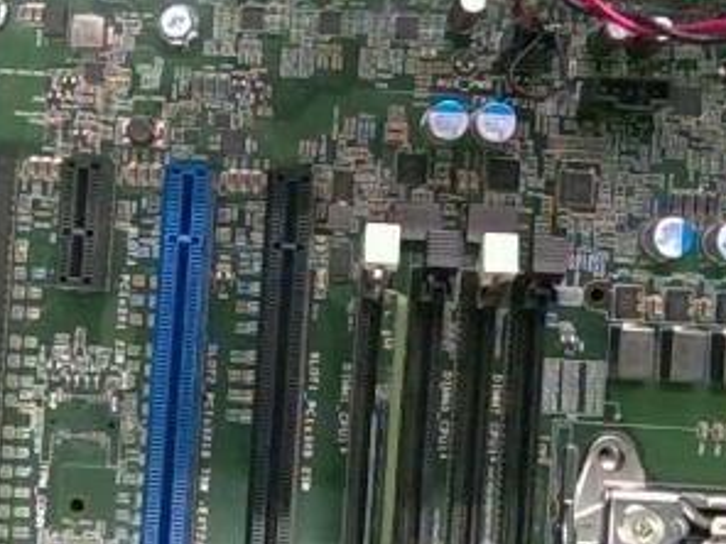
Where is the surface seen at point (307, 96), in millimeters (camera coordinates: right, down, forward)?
(-11, -36, 197)

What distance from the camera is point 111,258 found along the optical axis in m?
0.195

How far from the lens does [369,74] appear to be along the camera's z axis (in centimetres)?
19.7

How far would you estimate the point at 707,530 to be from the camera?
7.66 inches

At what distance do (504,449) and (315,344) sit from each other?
0.142ft

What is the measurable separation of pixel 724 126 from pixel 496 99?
4.7 cm

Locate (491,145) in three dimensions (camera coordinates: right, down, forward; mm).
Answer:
(26, -26, 197)

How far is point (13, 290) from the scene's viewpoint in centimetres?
19.4

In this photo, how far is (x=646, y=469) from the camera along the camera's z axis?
19.8 centimetres

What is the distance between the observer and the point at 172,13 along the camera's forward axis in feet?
0.638

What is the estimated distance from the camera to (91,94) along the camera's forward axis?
195 millimetres

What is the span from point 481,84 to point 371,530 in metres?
0.093

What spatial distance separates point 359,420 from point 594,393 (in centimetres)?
4.8

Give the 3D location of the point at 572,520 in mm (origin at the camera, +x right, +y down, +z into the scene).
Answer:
(42, 49, 195)

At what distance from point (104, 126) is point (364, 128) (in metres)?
0.053

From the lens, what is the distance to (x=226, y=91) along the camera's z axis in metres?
0.196

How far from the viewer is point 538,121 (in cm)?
19.8

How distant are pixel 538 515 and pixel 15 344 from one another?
0.364 feet
